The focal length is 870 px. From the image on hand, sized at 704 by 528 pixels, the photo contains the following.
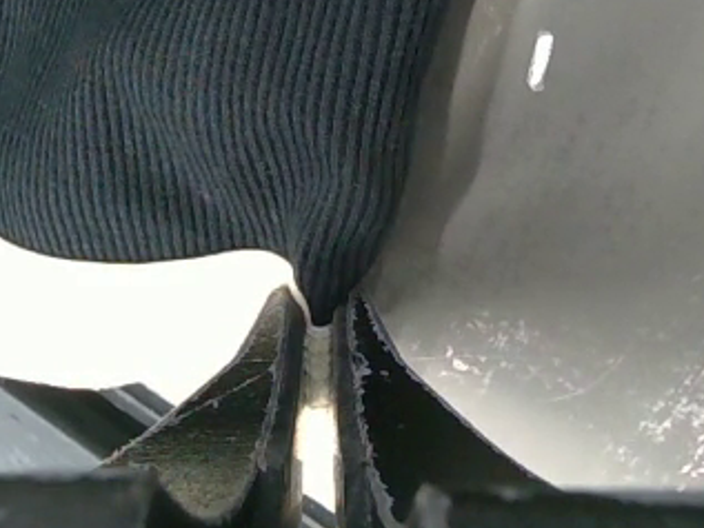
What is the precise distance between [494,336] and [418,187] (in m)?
0.028

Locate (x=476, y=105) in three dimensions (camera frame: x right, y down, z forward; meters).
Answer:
(0.017, -0.022, 0.117)

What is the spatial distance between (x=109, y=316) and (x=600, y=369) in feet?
0.301

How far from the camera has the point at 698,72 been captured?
3.93 inches

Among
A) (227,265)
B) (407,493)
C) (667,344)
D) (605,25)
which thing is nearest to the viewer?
(407,493)

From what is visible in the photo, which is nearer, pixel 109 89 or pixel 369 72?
pixel 369 72

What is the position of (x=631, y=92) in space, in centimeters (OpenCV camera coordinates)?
(3.4, -2.1, 10.5)

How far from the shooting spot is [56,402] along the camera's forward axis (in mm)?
237

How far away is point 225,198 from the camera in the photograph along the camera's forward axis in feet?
0.439

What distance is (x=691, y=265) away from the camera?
11.5cm

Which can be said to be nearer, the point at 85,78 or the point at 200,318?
the point at 85,78

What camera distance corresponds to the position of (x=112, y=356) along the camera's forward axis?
6.90 inches

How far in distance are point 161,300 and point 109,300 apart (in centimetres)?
1.2

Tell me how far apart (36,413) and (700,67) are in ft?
0.648

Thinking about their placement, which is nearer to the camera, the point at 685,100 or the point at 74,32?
the point at 685,100

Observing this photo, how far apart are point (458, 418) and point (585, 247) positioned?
4.0 centimetres

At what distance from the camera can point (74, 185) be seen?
5.89 inches

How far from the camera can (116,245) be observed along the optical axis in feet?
0.505

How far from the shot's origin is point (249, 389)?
9.9 centimetres

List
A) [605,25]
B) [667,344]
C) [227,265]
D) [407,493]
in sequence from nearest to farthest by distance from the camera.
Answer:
[407,493] → [605,25] → [667,344] → [227,265]

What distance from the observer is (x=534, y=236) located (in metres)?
0.125

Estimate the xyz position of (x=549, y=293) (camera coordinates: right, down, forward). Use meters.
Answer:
(0.029, 0.004, 0.129)

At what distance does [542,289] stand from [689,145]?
33 mm
